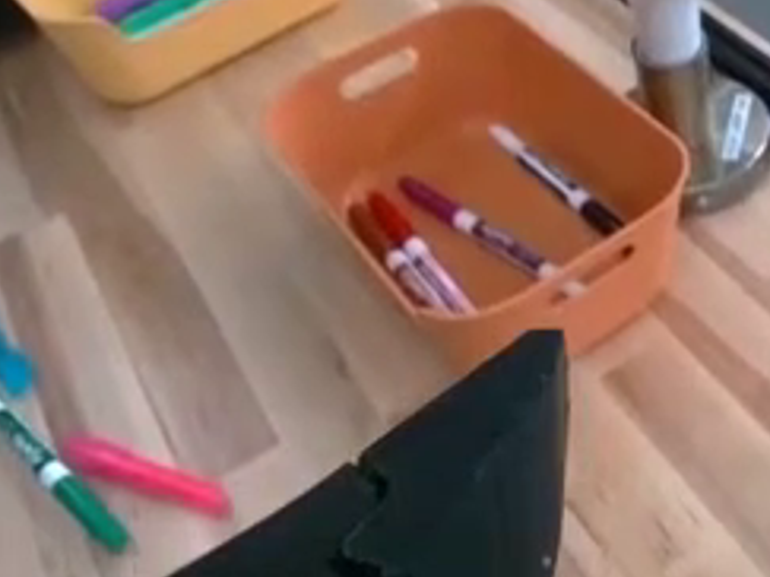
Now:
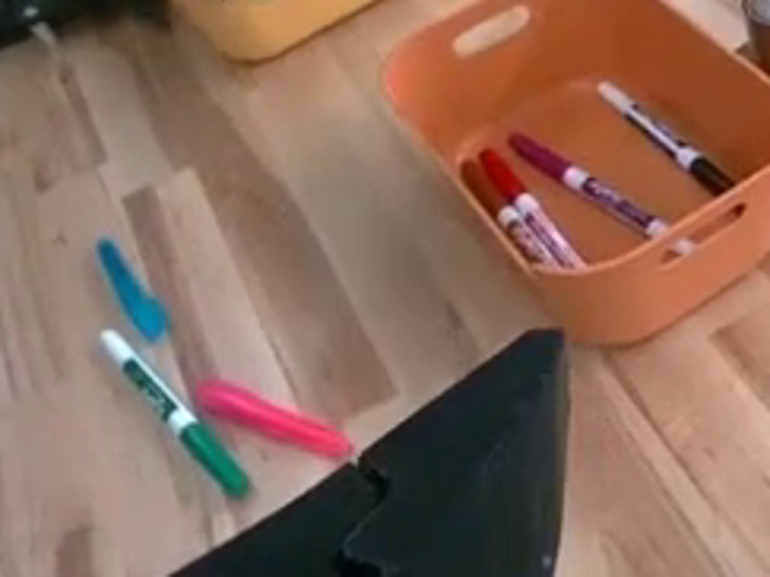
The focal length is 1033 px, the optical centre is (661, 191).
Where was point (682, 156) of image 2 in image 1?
[573, 199]
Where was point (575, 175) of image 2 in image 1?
[465, 219]
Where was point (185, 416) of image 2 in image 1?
[59, 469]
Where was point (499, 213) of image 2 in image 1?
[386, 258]
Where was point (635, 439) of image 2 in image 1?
hidden
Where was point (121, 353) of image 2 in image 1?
out of view
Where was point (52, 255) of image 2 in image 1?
out of view
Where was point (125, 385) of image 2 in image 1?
out of view
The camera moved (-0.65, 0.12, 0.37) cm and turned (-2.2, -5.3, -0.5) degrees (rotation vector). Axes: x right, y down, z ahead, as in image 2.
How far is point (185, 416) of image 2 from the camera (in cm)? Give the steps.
Same point in image 1: (59, 469)
Lens distortion: too large to triangulate
Depth by eye ≈ 48.6 cm
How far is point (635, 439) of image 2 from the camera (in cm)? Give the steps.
Same point in image 1: hidden, so can't triangulate
Depth by eye ≈ 45.6 cm
